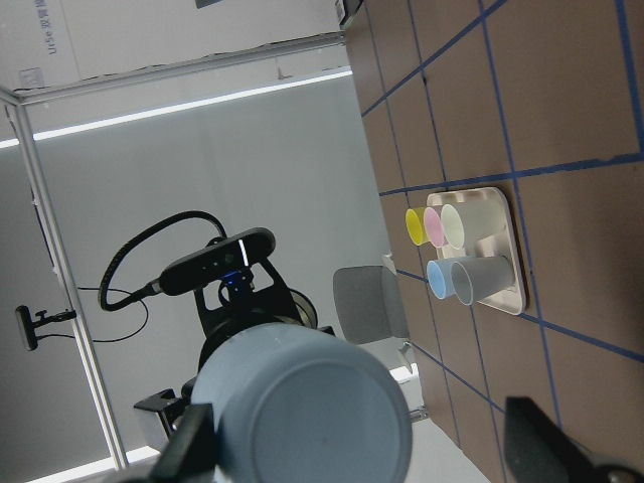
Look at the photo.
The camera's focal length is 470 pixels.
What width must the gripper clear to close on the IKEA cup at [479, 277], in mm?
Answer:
67 millimetres, roughly.
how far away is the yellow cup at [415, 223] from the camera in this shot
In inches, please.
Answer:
About 37.5 inches from the camera.
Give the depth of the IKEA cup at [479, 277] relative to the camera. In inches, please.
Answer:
Its depth is about 29.9 inches.
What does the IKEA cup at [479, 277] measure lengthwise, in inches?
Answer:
That's around 4.0 inches.
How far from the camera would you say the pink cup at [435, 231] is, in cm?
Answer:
I'd estimate 85.8 centimetres.
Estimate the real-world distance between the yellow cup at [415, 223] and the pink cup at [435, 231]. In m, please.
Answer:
approx 0.099 metres
